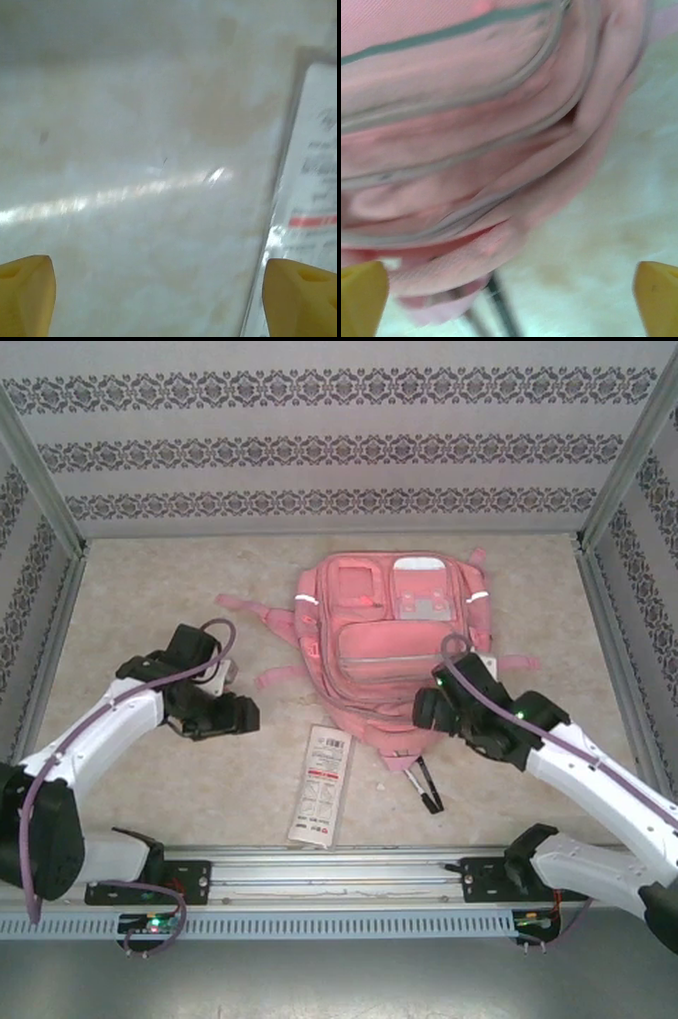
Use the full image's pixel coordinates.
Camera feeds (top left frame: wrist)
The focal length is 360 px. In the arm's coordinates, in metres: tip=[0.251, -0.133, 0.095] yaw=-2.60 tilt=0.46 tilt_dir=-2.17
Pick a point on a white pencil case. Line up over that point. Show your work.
White pencil case: at (327, 187)
Where the gripper would land: (86, 174)
Offset right in the picture: about 0.143 m
Offset up in the picture: about -0.024 m
Picture right, in the arm's axes = (cos(yaw), sin(yaw)) = (cos(-2.60), sin(-2.60)) = (-0.857, -0.516)
Picture up, in the arm's axes = (-sin(yaw), cos(yaw)) = (0.516, -0.857)
Move = offset right * picture right + offset up * picture up = 0.143 * (-0.857, -0.516) + (-0.024) * (0.516, -0.857) = (-0.135, -0.053) m
Target = tip + move = (0.251, -0.133) + (-0.135, -0.053) = (0.116, -0.186) m
Length of the move = sqrt((-0.135)^2 + (-0.053)^2) = 0.145 m
Lined up before the move (within 0.02 m)? 0.145 >= 0.02, so no
